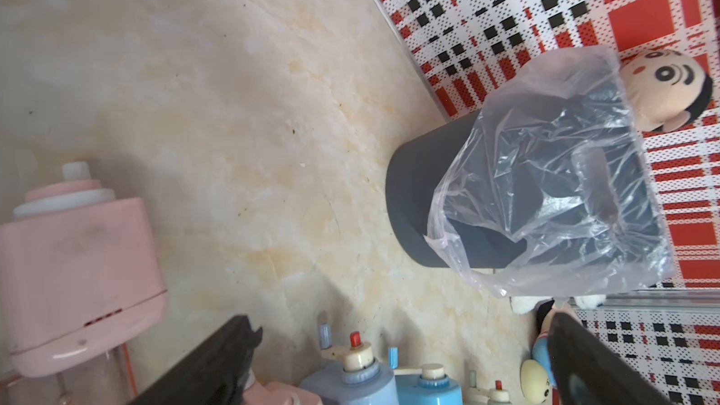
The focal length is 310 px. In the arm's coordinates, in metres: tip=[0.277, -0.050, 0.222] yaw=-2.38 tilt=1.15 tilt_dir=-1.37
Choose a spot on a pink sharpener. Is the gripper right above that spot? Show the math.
Pink sharpener: pixel (76, 274)
Where the gripper would land: (168, 313)
Offset right in the picture ≈ -0.063 m
Offset up in the picture ≈ 0.018 m
Picture right, in the arm's axes = (cos(yaw), sin(yaw)) = (cos(-2.38), sin(-2.38)) = (-0.724, -0.690)
Picture up, in the arm's axes = (-sin(yaw), cos(yaw)) = (0.690, -0.724)
Move = offset right · picture right + offset up · picture up = -0.063 · (-0.724, -0.690) + 0.018 · (0.690, -0.724) = (0.058, 0.030) m
Goal = tip + move = (0.277, -0.050) + (0.058, 0.030) = (0.335, -0.020) m
Distance to move = √(0.058² + 0.030²) = 0.065 m
Lined up (within 0.02 m)? 0.065 ≥ 0.02, so no
